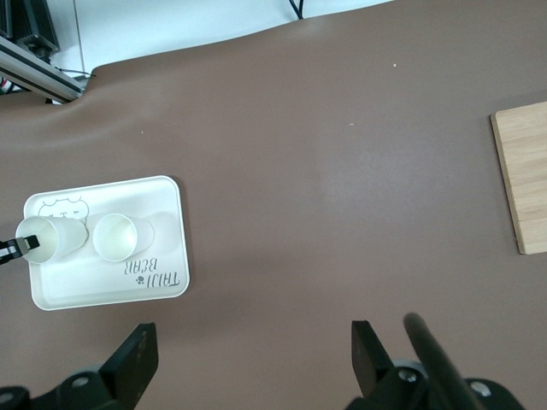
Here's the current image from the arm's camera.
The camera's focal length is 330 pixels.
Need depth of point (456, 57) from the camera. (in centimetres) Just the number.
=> 56.3
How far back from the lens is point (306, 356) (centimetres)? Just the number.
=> 57.4
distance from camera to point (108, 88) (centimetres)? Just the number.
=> 62.2
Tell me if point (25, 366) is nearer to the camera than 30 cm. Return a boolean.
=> False
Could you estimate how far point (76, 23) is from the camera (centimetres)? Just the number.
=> 64.2
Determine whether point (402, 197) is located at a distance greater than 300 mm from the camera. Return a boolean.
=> True
